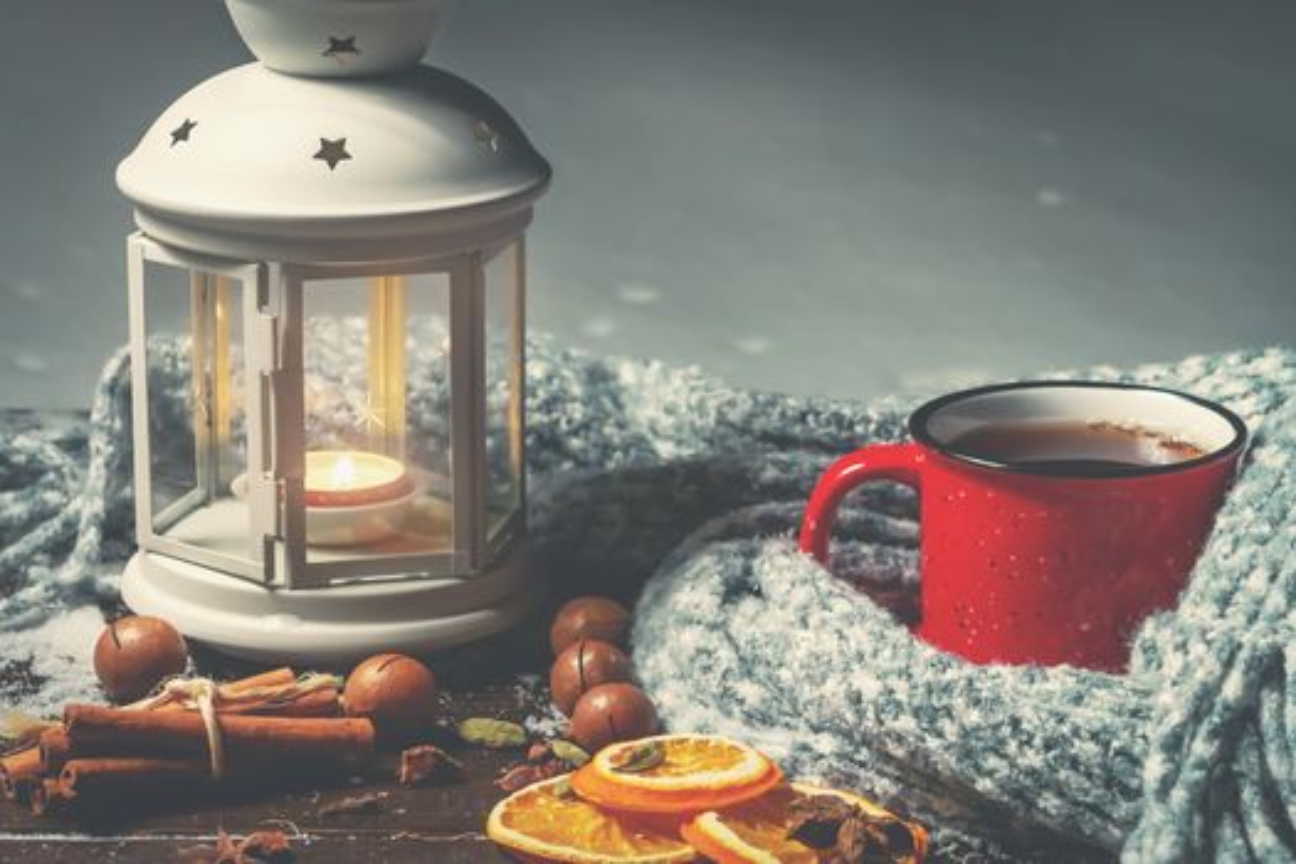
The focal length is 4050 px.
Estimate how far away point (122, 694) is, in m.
1.166
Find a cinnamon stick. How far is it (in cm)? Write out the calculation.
Position in the image: (230, 729)
Opposite edges: (67, 729), (371, 744)
Span in pixels = √((371 - 67)² + (744 - 729)²) = 304 px
Physical span ≈ 8.4 cm
Distance from the camera = focal length · physical span / span in pixels = 4050 · 8.4 / 304 = 111.9 cm
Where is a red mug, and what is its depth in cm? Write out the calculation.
Position in the image: (1047, 517)
Opposite edges: (801, 546), (1220, 497)
Span in pixels = √((1220 - 801)² + (546 - 497)²) = 422 px
Physical span ≈ 11.7 cm
Distance from the camera = focal length · physical span / span in pixels = 4050 · 11.7 / 422 = 112.3 cm
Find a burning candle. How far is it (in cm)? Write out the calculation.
Position in the image: (354, 497)
Opposite edges: (304, 502), (413, 492)
Span in pixels = √((413 - 304)² + (502 - 492)²) = 109 px
Physical span ≈ 3.2 cm
Distance from the camera = focal length · physical span / span in pixels = 4050 · 3.2 / 109 = 118.9 cm
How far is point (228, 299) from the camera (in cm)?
122.0
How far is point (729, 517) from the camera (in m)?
1.231
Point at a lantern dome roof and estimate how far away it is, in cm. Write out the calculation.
Position in the image: (329, 164)
Opposite edges: (117, 174), (546, 164)
Span in pixels = √((546 - 117)² + (174 - 164)²) = 429 px
Physical span ≈ 12.3 cm
Distance from the camera = focal length · physical span / span in pixels = 4050 · 12.3 / 429 = 116.1 cm
